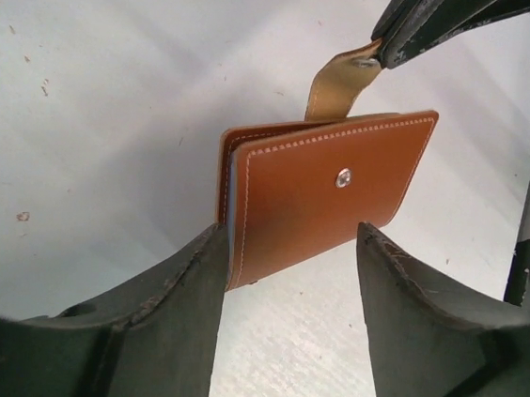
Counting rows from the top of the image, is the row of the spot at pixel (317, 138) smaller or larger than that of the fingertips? smaller
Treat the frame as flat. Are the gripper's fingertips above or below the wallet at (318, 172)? below
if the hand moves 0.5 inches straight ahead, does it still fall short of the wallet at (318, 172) yes
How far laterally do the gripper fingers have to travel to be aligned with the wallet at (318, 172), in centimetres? right by 1.0
